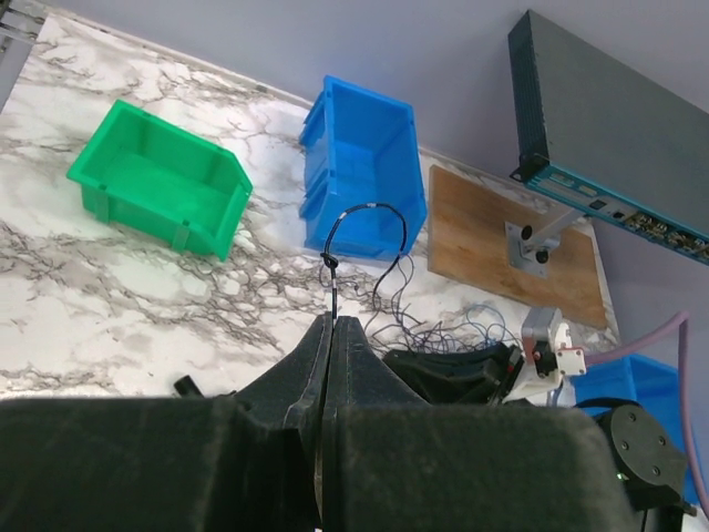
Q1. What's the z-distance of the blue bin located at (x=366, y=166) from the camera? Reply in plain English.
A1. From the viewpoint of this photo, the blue bin located at (x=366, y=166) is 744 mm away.

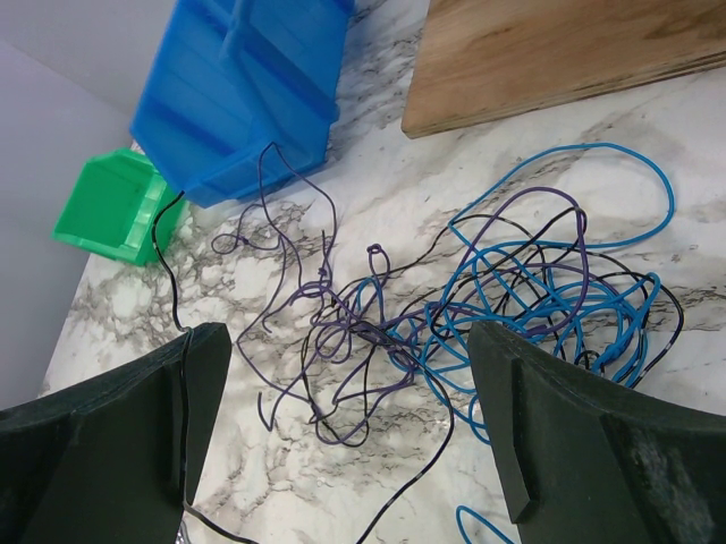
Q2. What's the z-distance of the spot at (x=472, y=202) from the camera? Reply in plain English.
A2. From the viewpoint of this photo, the spot at (x=472, y=202) is 270 mm away.

